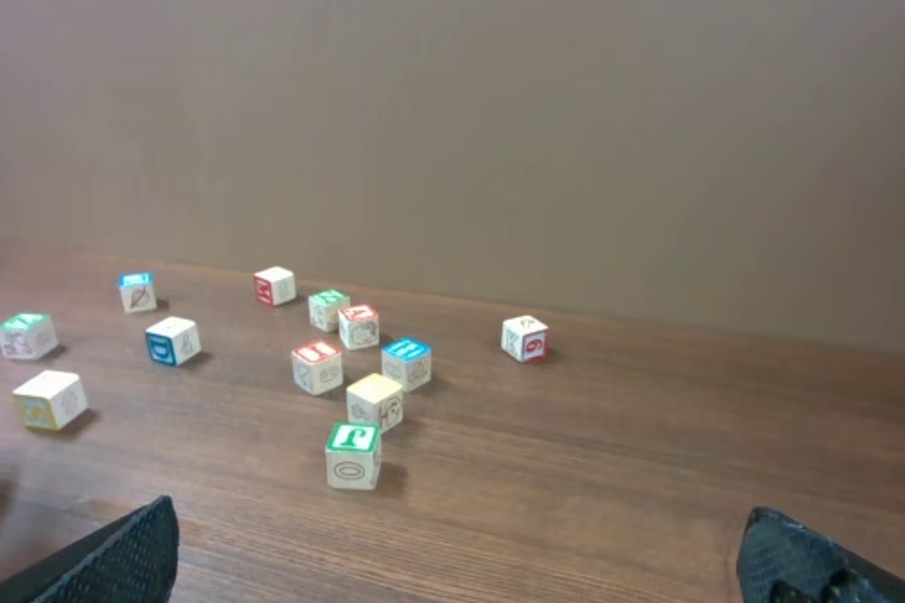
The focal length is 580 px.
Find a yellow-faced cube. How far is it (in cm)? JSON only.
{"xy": [376, 393], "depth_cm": 41.5}
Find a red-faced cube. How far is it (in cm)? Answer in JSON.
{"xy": [523, 331], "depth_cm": 51.7}
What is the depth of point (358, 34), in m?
0.561
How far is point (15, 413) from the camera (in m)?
0.425
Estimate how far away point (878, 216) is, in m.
0.519
